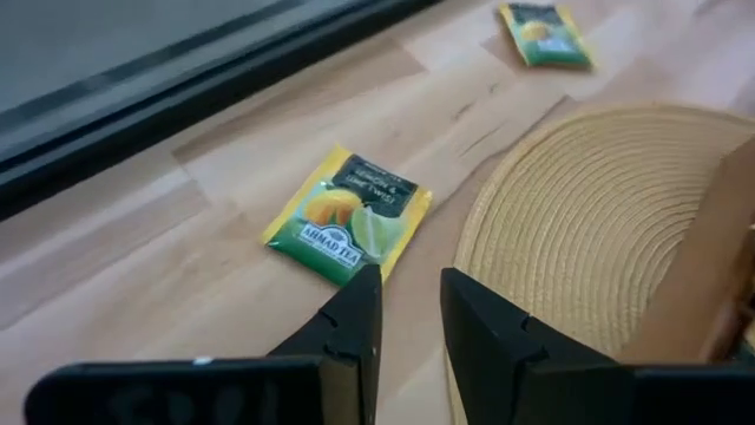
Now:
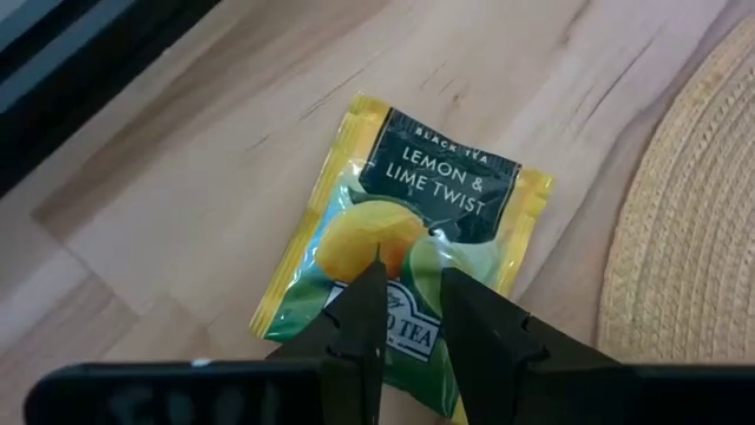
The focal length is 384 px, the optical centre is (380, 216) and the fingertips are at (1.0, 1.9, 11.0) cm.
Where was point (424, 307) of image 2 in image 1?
[356, 243]
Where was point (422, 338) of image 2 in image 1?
[352, 258]
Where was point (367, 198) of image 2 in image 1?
[334, 188]
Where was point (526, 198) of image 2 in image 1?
[419, 200]
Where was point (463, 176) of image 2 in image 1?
[385, 185]
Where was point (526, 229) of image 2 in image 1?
[418, 215]
